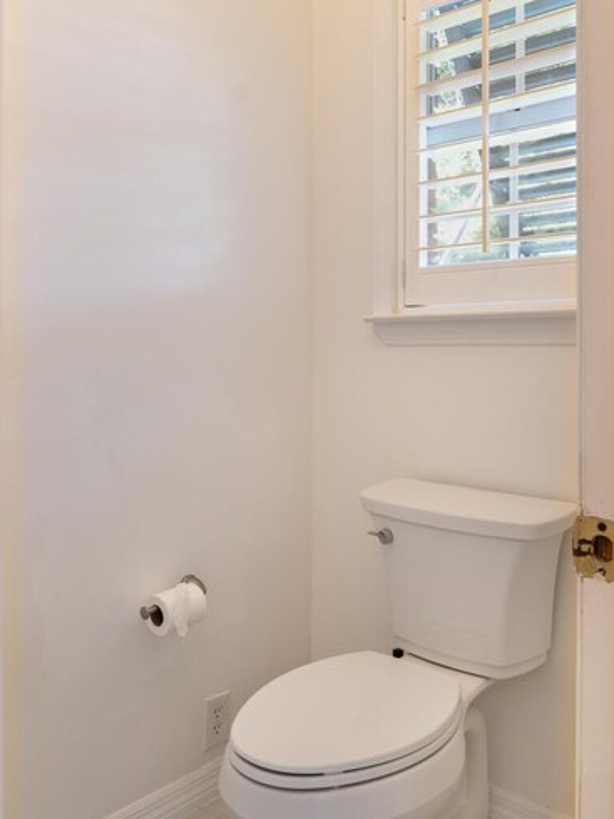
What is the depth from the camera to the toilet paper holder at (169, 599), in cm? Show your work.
Edges: (144, 623), (204, 582)
Actual span across the line of sight ≈ 15.5 cm
Span in the image = sqrt((204 - 144)^2 + (623 - 582)^2) = 73 px
Focal length ≈ 730 px
Depth = focal length * actual span / span in the image = 730 * 15.5 / 73 = 155.0 cm
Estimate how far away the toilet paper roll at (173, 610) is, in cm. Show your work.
Edges: (146, 627), (205, 587)
Actual span across the line of sight ≈ 15.3 cm
Span in the image = sqrt((205 - 146)^2 + (627 - 587)^2) = 71 px
Depth = focal length * actual span / span in the image = 730 * 15.3 / 71 = 157.3 cm
